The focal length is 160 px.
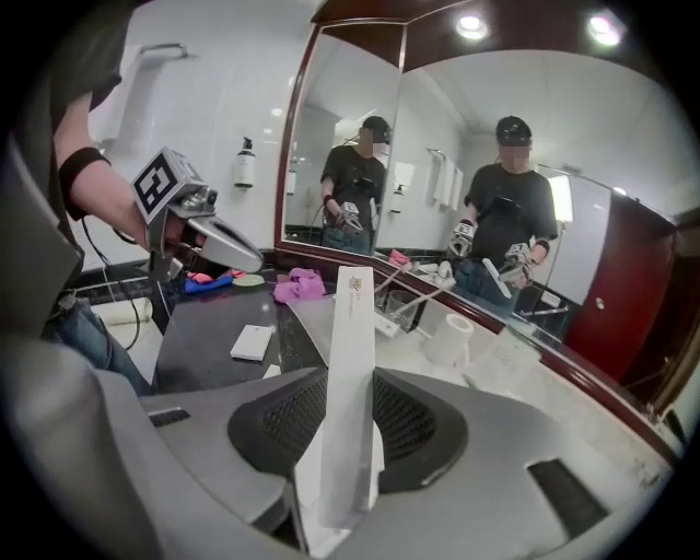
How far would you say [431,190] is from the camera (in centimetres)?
110.0

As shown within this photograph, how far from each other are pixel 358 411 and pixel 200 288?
0.581 metres

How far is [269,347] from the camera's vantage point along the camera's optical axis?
30.3 cm

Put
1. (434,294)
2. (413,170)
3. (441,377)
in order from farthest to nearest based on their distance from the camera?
(413,170), (434,294), (441,377)

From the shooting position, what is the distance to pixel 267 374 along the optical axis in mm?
222

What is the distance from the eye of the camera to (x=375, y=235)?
0.537 meters

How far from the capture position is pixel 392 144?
419 mm

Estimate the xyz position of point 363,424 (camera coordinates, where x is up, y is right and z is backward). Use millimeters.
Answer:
(-96, 8, -92)

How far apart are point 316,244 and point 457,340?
0.538 m

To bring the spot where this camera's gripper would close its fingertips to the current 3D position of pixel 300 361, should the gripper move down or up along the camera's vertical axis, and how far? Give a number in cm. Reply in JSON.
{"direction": "down", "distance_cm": 9.6}

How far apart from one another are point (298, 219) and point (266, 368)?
53.0cm

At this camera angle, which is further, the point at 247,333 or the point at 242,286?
the point at 242,286

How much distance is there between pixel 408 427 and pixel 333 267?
0.564 meters

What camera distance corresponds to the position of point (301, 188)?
565 mm

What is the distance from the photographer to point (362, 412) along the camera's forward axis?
9.6cm

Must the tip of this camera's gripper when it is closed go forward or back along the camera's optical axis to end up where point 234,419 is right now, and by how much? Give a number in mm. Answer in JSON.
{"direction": "back", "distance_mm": 66}

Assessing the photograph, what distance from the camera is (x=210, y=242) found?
5.76 inches

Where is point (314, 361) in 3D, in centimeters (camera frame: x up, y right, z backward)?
(-15.1, -7.3, -29.6)

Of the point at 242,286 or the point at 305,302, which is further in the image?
the point at 242,286

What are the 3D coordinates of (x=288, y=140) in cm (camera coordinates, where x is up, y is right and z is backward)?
(51.8, -23.2, -46.5)

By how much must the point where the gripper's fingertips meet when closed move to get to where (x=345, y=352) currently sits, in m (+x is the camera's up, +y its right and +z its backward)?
(0.004, 0.002, -0.006)

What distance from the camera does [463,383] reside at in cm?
27.5

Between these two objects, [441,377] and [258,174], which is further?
[258,174]

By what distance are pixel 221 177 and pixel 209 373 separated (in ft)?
1.874

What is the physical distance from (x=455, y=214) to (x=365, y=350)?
6.147 feet

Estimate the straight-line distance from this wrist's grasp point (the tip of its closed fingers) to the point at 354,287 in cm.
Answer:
5.7

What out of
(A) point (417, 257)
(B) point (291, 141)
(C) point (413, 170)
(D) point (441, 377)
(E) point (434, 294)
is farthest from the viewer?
(A) point (417, 257)
